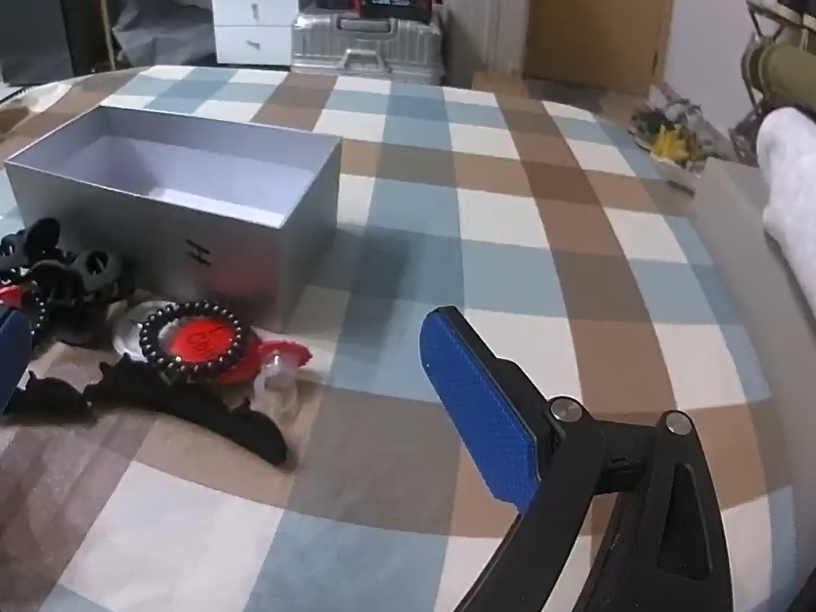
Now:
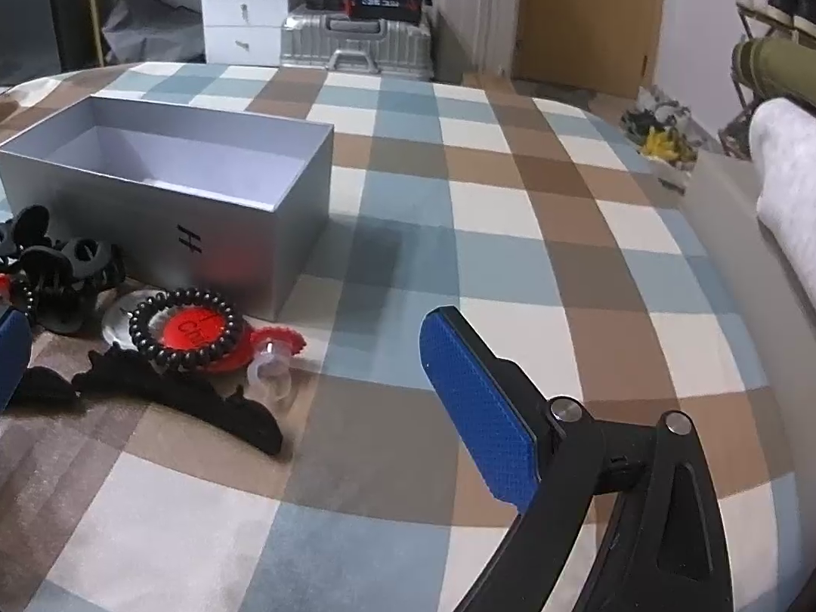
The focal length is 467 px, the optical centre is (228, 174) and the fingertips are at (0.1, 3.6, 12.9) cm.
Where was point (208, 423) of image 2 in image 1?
[214, 433]
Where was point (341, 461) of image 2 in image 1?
[343, 470]
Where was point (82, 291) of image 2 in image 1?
[93, 303]
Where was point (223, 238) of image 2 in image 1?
[231, 252]
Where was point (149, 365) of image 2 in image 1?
[159, 376]
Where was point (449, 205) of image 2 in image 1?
[457, 213]
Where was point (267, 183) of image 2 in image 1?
[274, 194]
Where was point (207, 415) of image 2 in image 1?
[214, 425]
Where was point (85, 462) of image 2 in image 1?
[95, 470]
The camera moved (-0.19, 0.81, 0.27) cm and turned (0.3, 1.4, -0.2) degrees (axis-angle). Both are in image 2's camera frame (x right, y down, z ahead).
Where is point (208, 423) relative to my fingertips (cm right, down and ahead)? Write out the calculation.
Match in image 1: (214, 433)
Lens distortion: too large to triangulate
Estimated depth ≈ 16.8 cm
Right of the camera ≈ -0.8 cm
Down from the camera ≈ 10.0 cm
Offset = (right, down, depth) − fingertips = (-0.8, 10.0, 16.8) − (0.1, 3.6, 12.9) = (-0.9, 6.4, 3.9) cm
Would the fingertips close on that exact spot? no
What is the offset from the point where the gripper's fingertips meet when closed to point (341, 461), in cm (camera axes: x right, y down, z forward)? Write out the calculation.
Match in image 1: (343, 470)
Lens distortion: too large to triangulate
Estimated depth ≈ 14.8 cm
Right of the camera ≈ 4.2 cm
Down from the camera ≈ 10.8 cm
Offset = (right, down, depth) − fingertips = (4.2, 10.8, 14.8) − (0.1, 3.6, 12.9) = (4.1, 7.2, 1.9) cm
Would the fingertips close on that exact spot? no
